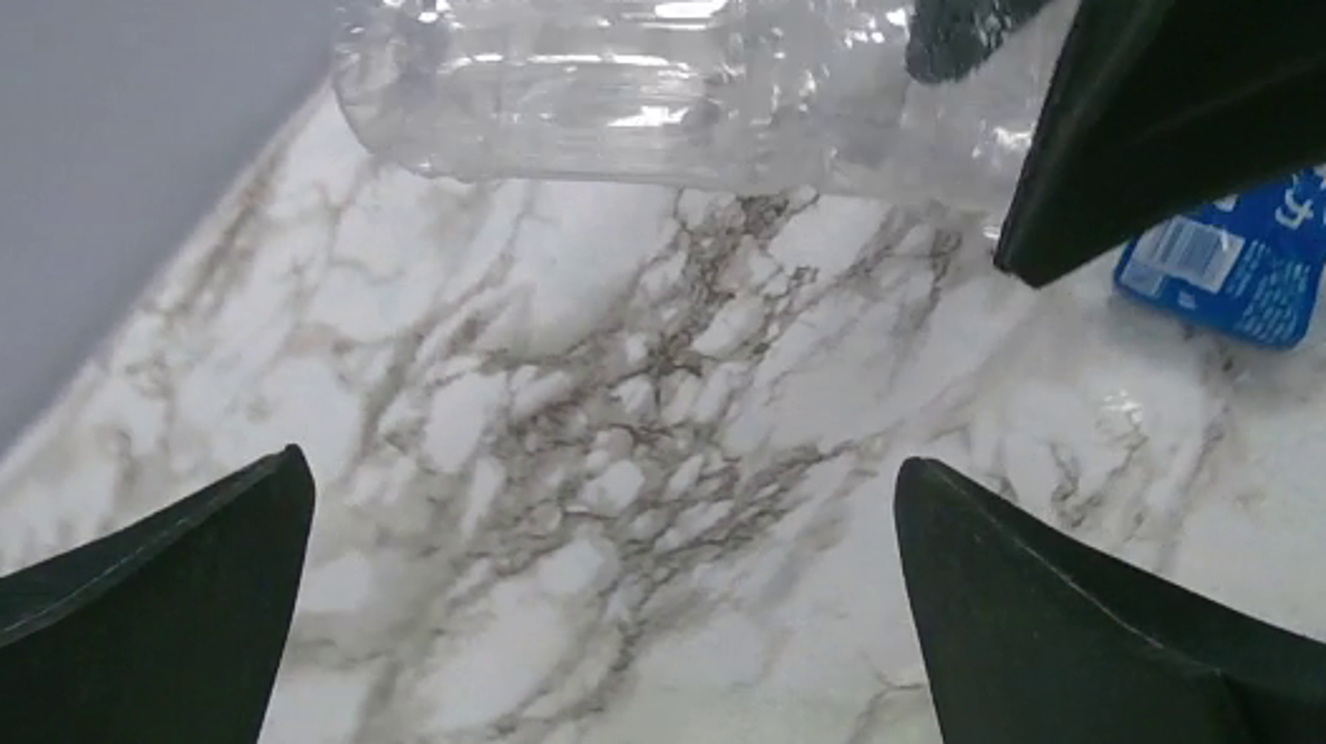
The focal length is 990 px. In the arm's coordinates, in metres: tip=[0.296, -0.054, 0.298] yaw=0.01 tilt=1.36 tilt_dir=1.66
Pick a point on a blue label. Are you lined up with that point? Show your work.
Blue label: pixel (1239, 263)
Where the gripper would land if lowered vertically: (895, 713)
Error right in the image ≈ 0.149 m
Error up in the image ≈ 0.143 m
Image right, in the arm's axes = (cos(yaw), sin(yaw)) = (cos(0.01), sin(0.01)) = (1.000, 0.010)
Image up, in the arm's axes = (-sin(yaw), cos(yaw)) = (-0.010, 1.000)
Move = error right × image right + error up × image up = 0.149 × (1.000, 0.010) + 0.143 × (-0.010, 1.000) = (0.148, 0.144) m
Target = tip + move = (0.296, -0.054) + (0.148, 0.144) = (0.444, 0.090) m
Length of the move = √(0.148² + 0.144²) = 0.206 m
Lined up (within 0.02 m)? 0.206 ≥ 0.02, so no
